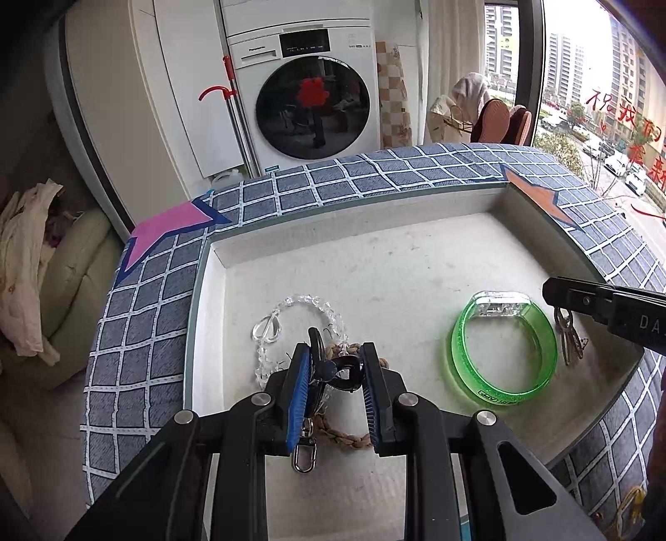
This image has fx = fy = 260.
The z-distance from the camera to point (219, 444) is 62 mm.
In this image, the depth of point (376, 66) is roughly 824 mm.
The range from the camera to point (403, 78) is 930 mm.
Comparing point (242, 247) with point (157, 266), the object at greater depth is point (157, 266).
